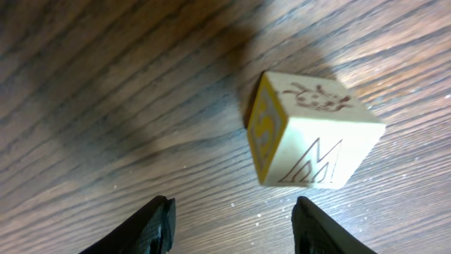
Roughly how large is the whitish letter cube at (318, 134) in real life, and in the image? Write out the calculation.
Actual span ≈ 4.4 cm
Edge pixels: (248, 125), (376, 142)
Span in the image = sqrt((376 - 248)^2 + (142 - 125)^2) = 129 px
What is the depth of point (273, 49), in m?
0.079
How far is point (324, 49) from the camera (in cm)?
8.0
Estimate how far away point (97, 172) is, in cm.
10.8
